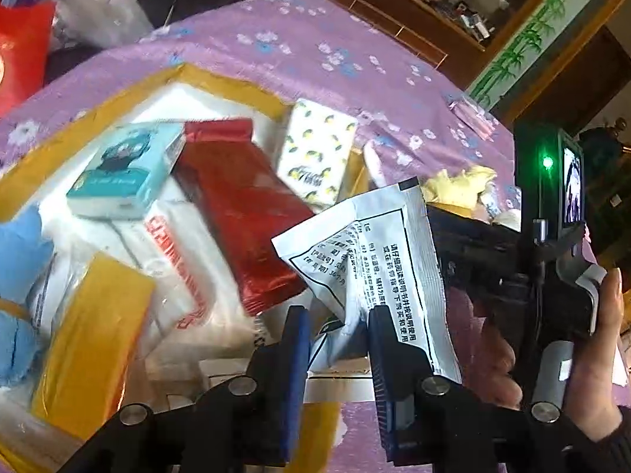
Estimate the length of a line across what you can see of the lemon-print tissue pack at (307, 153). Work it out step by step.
Real size ~ 5.2 cm
Edge pixels: (282, 146), (347, 165)
Size in the image = sqrt((347 - 282)**2 + (165 - 146)**2) = 68 px
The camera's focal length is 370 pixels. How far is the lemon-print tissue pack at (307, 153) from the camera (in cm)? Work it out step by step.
Distance = focal length * real size / size in the image = 370 * 5.2 / 68 = 28.3 cm
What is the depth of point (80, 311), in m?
0.119
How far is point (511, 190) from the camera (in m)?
0.594
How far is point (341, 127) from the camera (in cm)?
26.7
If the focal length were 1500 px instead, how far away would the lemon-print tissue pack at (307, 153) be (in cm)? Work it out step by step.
Distance = focal length * real size / size in the image = 1500 * 5.2 / 68 = 114.7 cm
